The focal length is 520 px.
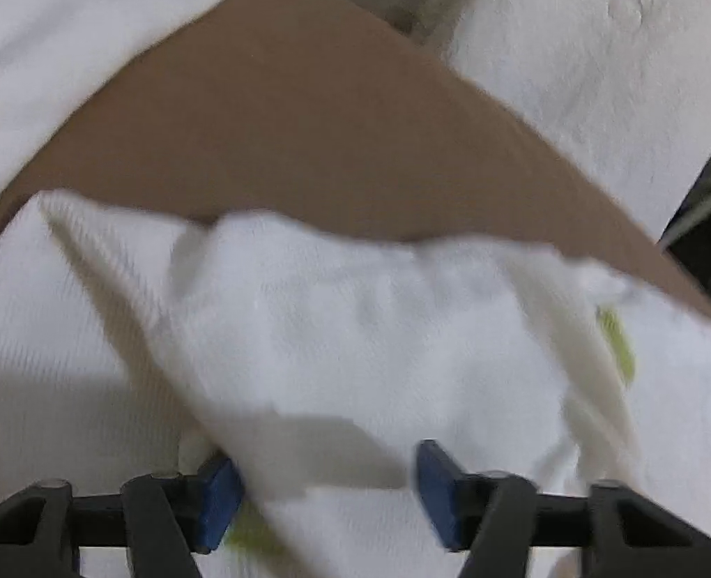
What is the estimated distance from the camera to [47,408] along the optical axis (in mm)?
137

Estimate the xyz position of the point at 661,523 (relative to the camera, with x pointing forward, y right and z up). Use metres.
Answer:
(0.077, 0.058, -0.041)

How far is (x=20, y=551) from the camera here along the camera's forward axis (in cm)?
6.1

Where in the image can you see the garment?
[390,332]

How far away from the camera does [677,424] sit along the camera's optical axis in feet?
1.072

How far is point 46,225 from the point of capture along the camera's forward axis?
0.161 metres

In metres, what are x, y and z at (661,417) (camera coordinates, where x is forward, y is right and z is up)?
(0.315, 0.217, -0.084)

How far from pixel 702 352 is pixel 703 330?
0.033 meters

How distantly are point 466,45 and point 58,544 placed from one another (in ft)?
1.996

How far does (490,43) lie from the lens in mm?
551

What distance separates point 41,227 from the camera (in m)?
0.160

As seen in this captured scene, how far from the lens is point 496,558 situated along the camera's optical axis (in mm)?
70

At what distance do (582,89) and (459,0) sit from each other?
0.638 ft

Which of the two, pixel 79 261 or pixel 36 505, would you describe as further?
pixel 79 261

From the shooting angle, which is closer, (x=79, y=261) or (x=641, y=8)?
(x=79, y=261)

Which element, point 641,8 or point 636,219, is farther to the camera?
point 636,219

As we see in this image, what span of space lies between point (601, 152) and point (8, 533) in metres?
0.726

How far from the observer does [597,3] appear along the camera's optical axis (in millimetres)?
518
